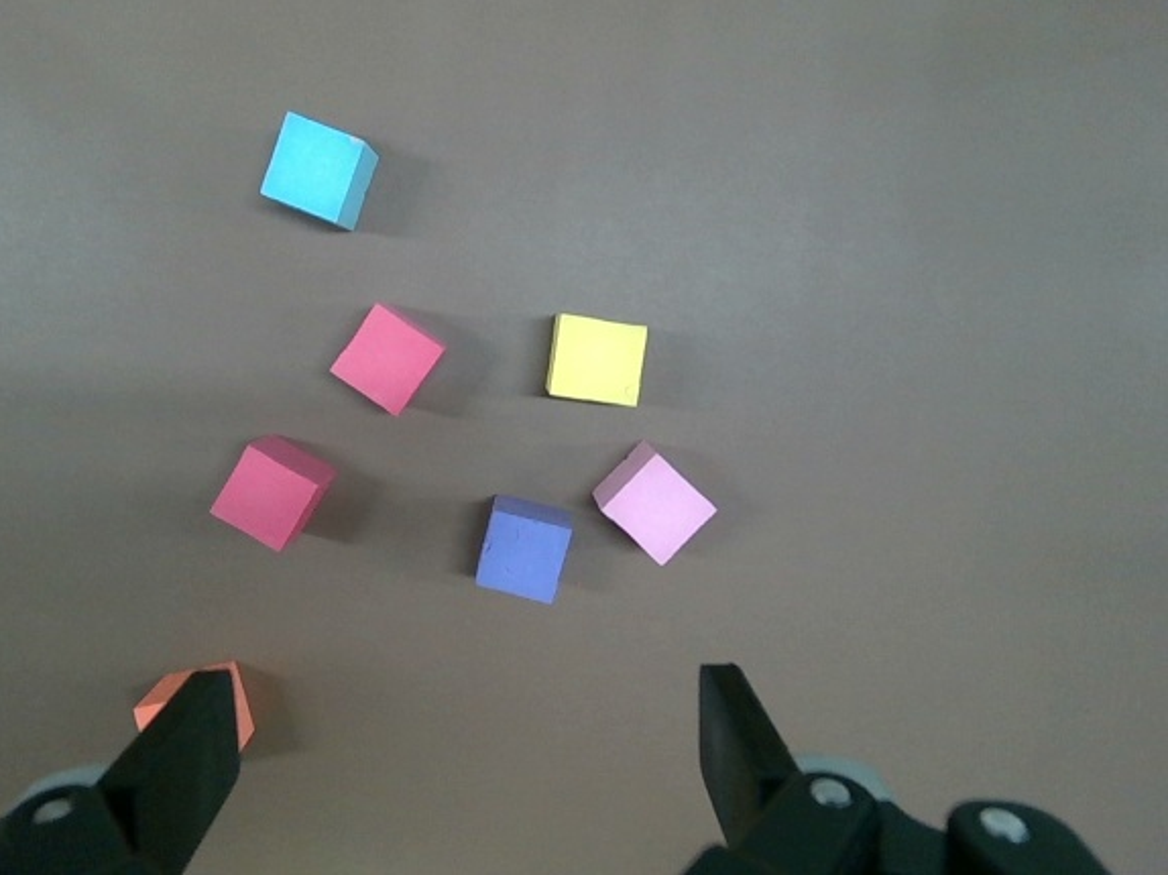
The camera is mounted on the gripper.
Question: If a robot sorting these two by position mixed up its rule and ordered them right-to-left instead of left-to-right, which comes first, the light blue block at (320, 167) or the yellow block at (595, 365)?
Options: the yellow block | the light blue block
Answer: the yellow block

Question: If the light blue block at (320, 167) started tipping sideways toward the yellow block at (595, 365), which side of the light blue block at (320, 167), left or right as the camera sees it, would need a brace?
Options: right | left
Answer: right

